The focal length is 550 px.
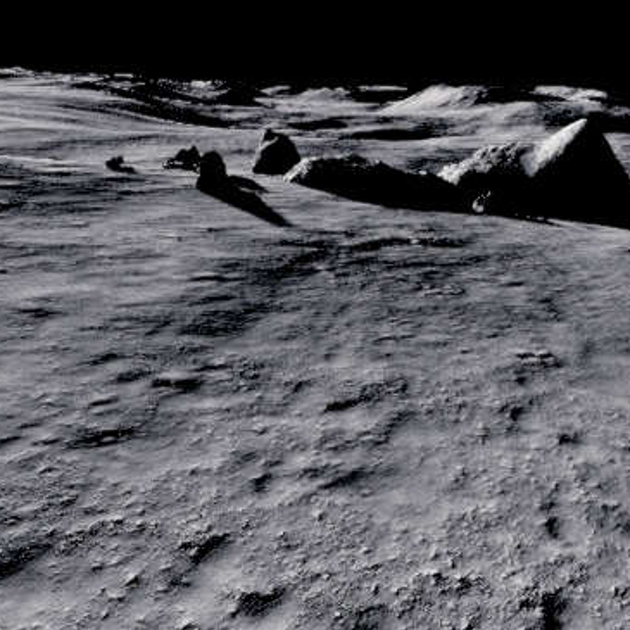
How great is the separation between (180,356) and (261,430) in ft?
10.7

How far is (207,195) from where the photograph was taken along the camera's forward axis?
25.7 metres

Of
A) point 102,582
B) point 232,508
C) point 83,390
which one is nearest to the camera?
point 102,582

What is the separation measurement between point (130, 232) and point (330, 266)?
24.6 feet

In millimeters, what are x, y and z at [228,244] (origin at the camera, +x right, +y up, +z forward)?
(-2897, 2566, 19419)

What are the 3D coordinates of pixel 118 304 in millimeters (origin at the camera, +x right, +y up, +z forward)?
(-4851, 393, 14699)

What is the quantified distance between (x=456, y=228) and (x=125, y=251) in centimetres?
1306

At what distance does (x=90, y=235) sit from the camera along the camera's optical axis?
64.2 ft

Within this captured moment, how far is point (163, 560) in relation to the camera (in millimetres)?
7426

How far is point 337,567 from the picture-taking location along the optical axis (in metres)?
7.26

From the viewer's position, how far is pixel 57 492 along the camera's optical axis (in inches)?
336

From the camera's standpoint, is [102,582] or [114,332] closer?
[102,582]

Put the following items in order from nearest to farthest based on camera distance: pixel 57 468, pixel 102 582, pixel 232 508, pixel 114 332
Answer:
pixel 102 582, pixel 232 508, pixel 57 468, pixel 114 332

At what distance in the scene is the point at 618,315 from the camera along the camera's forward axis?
14763mm

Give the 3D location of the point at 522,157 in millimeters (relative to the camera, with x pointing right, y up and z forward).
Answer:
(13798, 10459, 34253)

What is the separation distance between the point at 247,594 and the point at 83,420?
4.67 meters

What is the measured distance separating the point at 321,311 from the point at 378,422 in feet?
16.5

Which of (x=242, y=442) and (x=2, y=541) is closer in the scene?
(x=2, y=541)

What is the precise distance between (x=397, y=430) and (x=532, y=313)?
7.00 meters

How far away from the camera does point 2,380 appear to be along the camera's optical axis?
1130 centimetres

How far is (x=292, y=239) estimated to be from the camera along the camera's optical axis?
20.3m

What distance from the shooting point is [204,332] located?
43.8 feet

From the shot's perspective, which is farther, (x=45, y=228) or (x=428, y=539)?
(x=45, y=228)
